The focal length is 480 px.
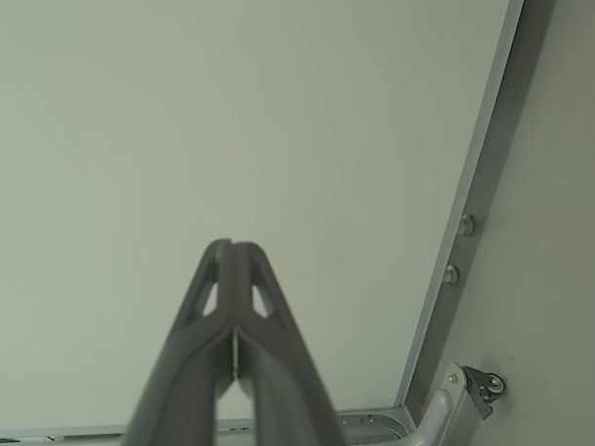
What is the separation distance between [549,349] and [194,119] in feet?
1.872

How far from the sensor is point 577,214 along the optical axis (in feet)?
2.135

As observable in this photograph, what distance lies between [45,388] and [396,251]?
2.120 ft

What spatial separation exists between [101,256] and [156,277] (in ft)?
0.300

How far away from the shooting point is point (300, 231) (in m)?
0.742

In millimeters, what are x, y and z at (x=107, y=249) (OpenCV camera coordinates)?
(-285, 41, 683)

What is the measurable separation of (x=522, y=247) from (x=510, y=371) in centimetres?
19.2

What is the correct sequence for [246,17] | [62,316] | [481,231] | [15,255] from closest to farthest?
[246,17]
[15,255]
[62,316]
[481,231]

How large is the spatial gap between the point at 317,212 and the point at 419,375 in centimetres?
48.3

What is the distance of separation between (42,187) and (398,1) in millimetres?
525

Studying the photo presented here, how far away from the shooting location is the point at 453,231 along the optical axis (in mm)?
799

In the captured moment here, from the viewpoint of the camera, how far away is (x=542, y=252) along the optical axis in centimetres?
71.0

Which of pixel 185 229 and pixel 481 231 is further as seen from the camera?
pixel 481 231

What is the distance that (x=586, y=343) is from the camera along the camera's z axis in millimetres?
638

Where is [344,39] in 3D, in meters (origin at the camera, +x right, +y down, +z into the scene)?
(0.059, -0.232, 0.615)

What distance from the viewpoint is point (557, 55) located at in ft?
2.205

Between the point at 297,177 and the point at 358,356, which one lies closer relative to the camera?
the point at 297,177

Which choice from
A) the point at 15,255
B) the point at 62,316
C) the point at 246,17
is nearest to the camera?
the point at 246,17

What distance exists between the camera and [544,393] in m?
0.708

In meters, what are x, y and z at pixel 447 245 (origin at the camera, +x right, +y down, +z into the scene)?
(0.236, 0.036, 0.810)

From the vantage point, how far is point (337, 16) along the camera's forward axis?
59.8 cm

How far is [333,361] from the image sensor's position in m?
0.892
